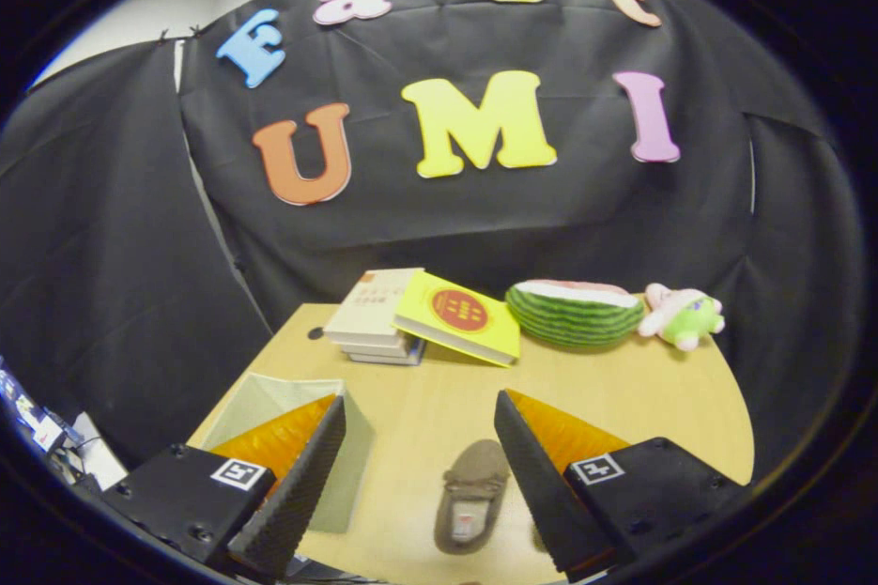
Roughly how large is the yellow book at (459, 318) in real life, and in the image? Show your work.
True span ≈ 26.0 cm
Opposite edges: (402, 296), (519, 342)
Span in the image = √((519 - 402)² + (342 - 296)²) = 126 px
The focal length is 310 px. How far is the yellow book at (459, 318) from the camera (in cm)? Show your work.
Depth = focal length × true span / span in the image = 310 × 26.0 / 126 = 64.0 cm
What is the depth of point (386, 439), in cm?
46.9
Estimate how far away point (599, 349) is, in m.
0.54
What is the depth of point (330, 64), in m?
0.62
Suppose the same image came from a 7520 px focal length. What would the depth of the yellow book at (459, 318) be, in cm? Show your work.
Depth = focal length × true span / span in the image = 7520 × 26.0 / 126 = 1551.7 cm
